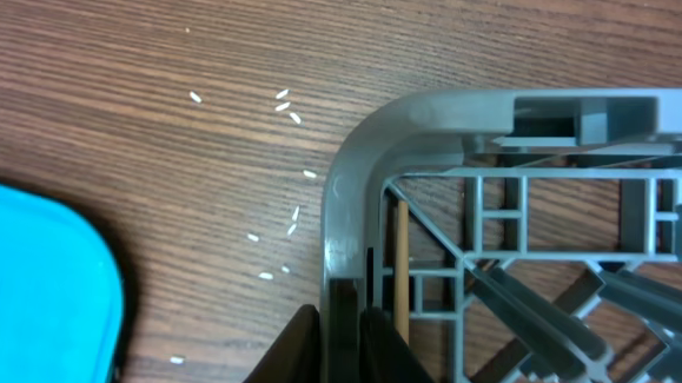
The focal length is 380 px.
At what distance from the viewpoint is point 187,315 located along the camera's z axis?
7.47 inches

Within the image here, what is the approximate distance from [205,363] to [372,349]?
0.149 meters

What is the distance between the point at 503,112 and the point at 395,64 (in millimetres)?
116

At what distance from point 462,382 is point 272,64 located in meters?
0.172

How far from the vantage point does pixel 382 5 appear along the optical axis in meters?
0.180

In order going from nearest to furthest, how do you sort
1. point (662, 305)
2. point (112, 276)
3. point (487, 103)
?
point (487, 103)
point (662, 305)
point (112, 276)

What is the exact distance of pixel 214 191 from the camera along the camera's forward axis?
7.38 inches

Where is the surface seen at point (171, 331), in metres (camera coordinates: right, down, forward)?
(-0.085, 0.070, 0.190)

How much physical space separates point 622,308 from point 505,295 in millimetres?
53

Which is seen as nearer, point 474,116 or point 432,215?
point 474,116

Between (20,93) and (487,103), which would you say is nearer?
(487,103)

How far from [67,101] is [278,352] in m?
0.192

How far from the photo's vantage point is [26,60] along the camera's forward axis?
192mm

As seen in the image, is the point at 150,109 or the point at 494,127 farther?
the point at 150,109

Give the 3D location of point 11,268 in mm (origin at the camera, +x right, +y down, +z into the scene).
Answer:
(-167, 39, 191)

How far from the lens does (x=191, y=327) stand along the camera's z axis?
190 mm

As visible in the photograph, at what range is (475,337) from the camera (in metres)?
0.179

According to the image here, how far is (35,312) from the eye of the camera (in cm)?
19.1

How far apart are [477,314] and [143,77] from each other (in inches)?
7.81

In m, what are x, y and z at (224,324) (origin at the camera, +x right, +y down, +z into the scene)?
(-0.058, 0.066, 0.189)

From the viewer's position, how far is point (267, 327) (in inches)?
7.38

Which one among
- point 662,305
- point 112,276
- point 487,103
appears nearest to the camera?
point 487,103

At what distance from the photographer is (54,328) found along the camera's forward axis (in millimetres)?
191
